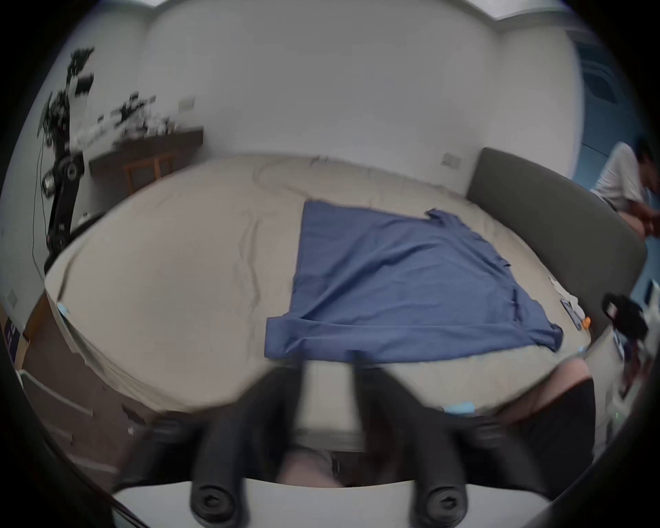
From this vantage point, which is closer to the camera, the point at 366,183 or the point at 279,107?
the point at 366,183

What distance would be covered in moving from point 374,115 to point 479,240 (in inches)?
43.34

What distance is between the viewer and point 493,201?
1.04 m

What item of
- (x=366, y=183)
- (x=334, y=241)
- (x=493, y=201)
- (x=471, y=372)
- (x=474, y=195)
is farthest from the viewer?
(x=474, y=195)

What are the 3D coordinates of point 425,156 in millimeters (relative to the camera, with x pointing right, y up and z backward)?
(732, 835, -1251)

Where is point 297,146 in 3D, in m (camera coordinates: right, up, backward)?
(-0.237, 0.855, -1.237)

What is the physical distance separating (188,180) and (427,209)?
103.4 cm

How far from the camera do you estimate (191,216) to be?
0.41 metres

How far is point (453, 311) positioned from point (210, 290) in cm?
40.0

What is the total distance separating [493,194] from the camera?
1036 millimetres

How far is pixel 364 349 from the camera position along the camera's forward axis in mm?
220

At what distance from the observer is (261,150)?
1237 millimetres

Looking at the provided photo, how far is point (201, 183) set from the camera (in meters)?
0.61

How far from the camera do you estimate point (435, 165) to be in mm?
1281

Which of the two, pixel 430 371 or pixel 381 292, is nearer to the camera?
pixel 430 371

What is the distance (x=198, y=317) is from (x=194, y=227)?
0.26 metres

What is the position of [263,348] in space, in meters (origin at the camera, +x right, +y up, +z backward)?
(-0.077, -0.097, -0.206)

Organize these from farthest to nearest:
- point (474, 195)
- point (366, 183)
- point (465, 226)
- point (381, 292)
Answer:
point (474, 195) > point (366, 183) > point (465, 226) > point (381, 292)

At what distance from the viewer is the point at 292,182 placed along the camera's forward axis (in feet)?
2.36

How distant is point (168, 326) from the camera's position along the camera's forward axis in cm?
19.1

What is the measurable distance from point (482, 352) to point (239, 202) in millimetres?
654

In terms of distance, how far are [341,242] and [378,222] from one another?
181mm

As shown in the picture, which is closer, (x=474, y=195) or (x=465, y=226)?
(x=465, y=226)
